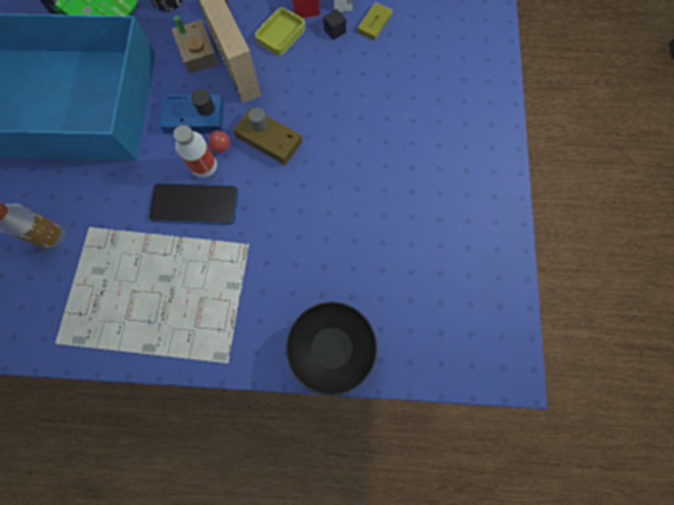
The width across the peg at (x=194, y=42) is 3 cm.
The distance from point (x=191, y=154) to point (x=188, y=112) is 14 cm.
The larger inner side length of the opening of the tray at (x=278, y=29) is 9 cm.
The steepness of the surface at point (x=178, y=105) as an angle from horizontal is 6°.
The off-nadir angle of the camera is 16°.
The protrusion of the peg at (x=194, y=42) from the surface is 1 cm.
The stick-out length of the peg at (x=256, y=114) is 3 cm.
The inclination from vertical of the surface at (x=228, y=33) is 90°.
